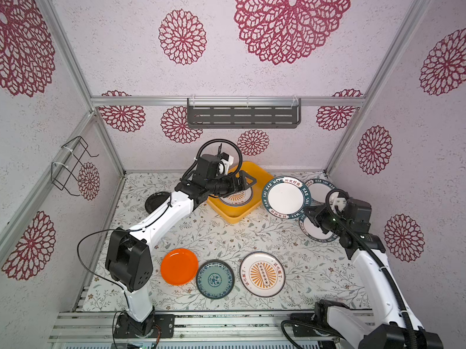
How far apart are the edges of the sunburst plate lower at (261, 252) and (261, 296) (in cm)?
17.1
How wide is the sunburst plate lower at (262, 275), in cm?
18.0
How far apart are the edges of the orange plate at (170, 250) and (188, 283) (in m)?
0.155
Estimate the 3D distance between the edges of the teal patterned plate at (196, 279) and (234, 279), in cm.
15.1
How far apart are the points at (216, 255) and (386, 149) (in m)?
0.812
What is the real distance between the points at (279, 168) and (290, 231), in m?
0.428
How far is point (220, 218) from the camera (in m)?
1.047
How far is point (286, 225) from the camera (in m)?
1.027
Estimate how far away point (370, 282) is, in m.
0.485
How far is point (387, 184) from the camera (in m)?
0.872
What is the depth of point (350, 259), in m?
0.568
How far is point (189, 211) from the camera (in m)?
0.599
